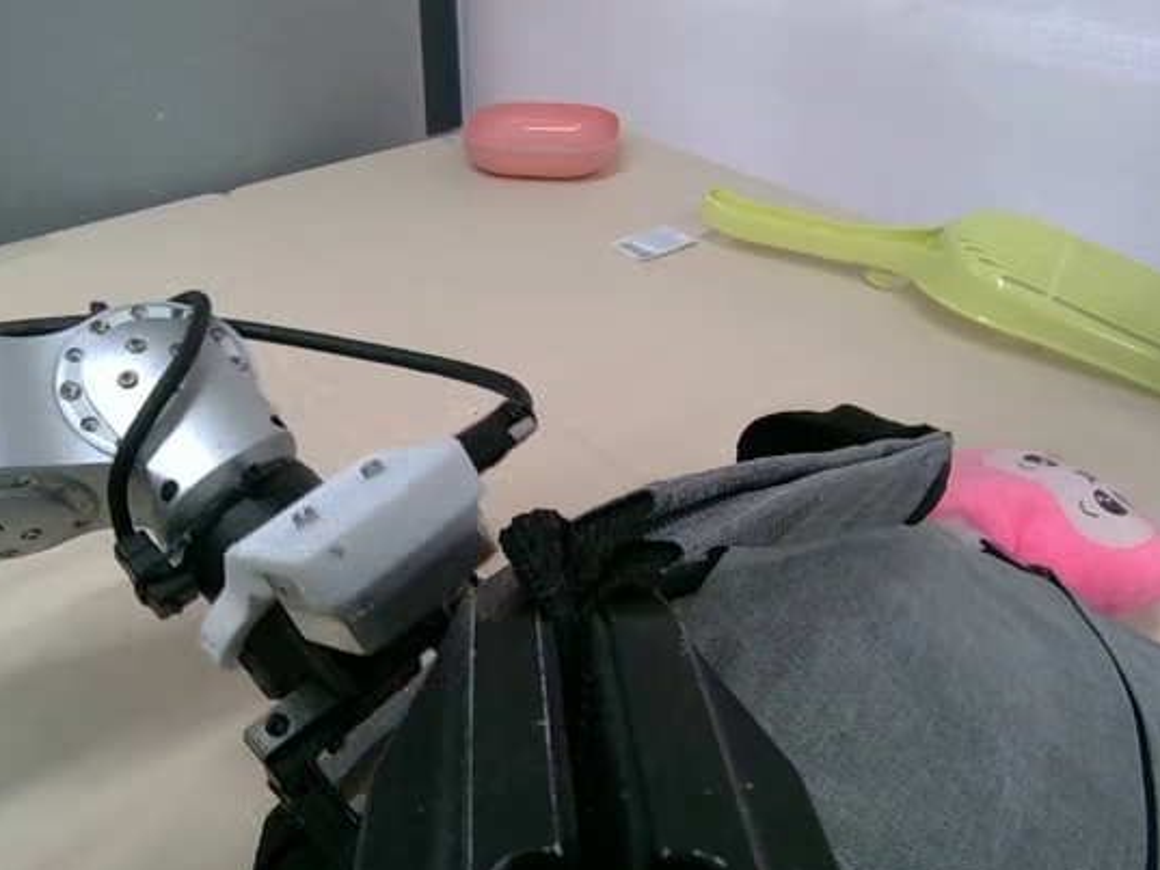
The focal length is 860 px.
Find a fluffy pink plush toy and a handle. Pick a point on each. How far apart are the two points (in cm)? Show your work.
Fluffy pink plush toy: at (1042, 508), depth ≈ 32.9 cm
Handle: at (897, 249), depth ≈ 56.1 cm
Gap in the image plane ≈ 18.3 cm
Depth gap = 56.1 − 32.9 = 23.2 cm
Total distance = √(gap in the image plane² + depth gap²) = √(18.3² + 23.2²) = 29.5 cm
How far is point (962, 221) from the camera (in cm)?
54.2
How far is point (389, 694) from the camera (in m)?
0.217
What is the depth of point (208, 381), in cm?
23.3
